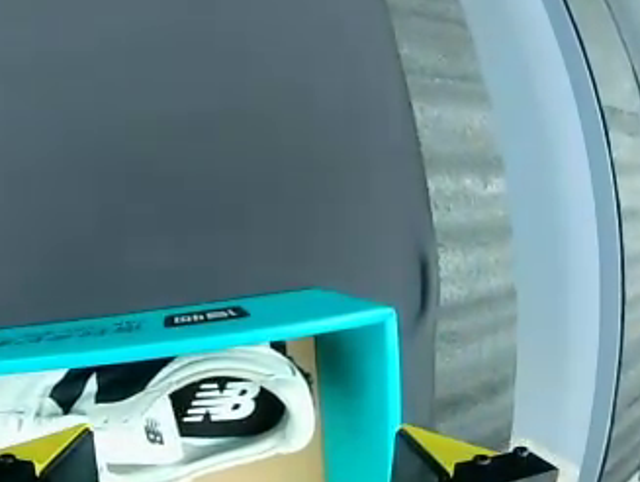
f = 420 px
> Need to know the nearer one: point column 584, row 437 or point column 104, row 169.
point column 104, row 169
> Report the depth value at point column 173, row 38.
about 33.5cm
> distance from point column 83, row 328 to point column 124, row 73?
about 22.5cm
> what depth is point column 498, row 196 at
about 45.7cm
> Camera-wise, point column 83, row 328 or point column 124, row 73, which is closer?
point column 83, row 328
> Distance between point column 104, row 169 and point column 584, row 437 please
about 90.9cm
> Point column 143, row 365 — depth?
about 25.2cm
